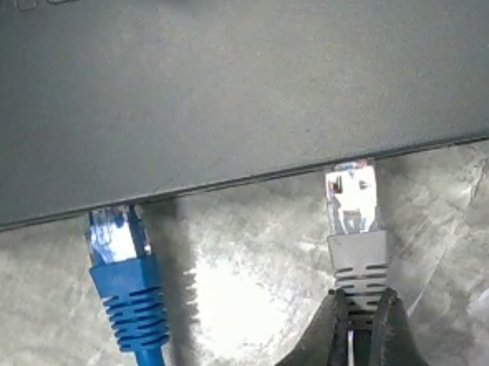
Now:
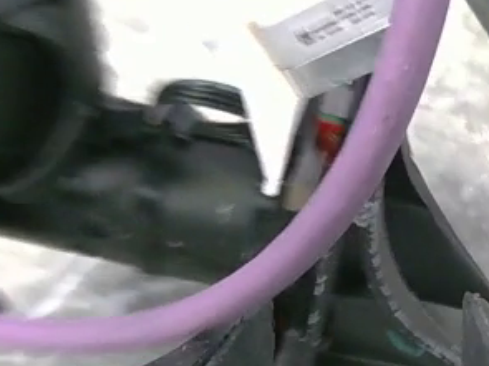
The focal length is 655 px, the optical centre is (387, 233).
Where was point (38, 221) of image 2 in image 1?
moved
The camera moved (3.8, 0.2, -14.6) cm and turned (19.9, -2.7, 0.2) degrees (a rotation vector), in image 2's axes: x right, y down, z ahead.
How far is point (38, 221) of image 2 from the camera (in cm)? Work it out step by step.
Same point in image 1: it moved, so can't triangulate
Depth by eye ~ 20.4 cm
